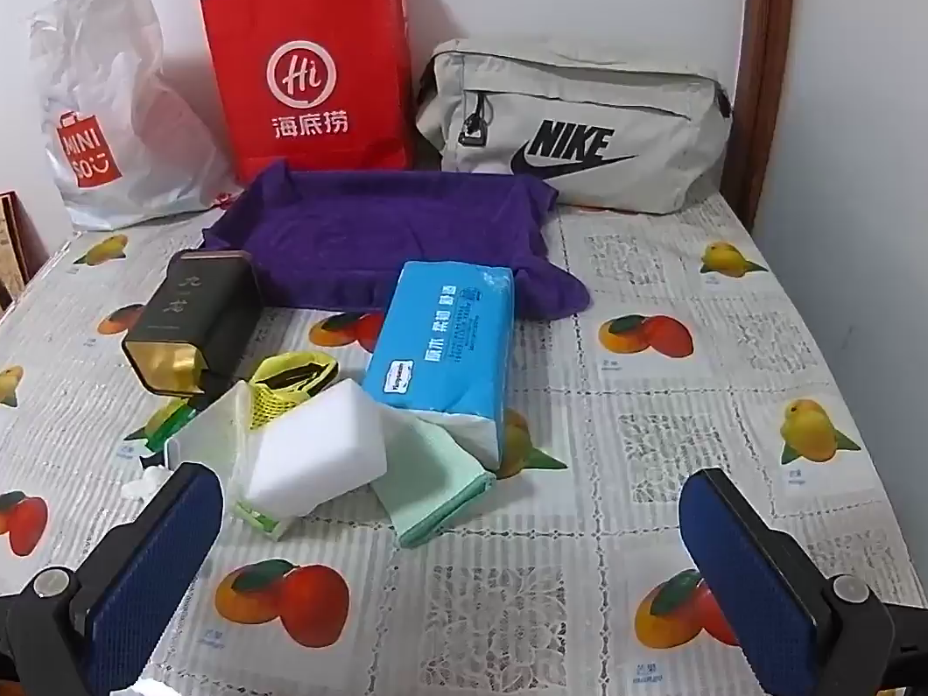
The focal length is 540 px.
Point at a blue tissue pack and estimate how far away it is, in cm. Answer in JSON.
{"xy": [438, 365], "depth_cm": 33.9}
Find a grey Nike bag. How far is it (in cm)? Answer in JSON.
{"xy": [613, 128], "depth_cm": 55.6}
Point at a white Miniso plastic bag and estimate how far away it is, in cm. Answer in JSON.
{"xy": [131, 155], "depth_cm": 53.9}
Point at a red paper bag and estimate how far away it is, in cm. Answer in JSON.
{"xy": [311, 60], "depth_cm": 55.9}
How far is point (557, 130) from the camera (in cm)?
56.3
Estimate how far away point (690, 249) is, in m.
0.541
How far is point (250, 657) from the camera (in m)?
0.243
